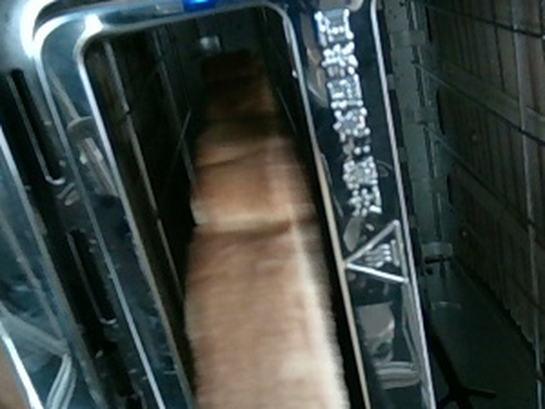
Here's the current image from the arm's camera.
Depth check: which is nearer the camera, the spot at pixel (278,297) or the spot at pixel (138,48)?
The spot at pixel (278,297)

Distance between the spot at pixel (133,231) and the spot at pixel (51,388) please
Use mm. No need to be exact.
About 39 millimeters

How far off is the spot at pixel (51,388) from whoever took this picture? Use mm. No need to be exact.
About 150 millimeters

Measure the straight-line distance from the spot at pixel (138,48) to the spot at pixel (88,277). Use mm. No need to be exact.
About 46 millimeters

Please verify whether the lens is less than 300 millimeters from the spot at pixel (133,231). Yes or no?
Yes

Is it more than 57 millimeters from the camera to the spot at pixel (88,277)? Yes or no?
Yes

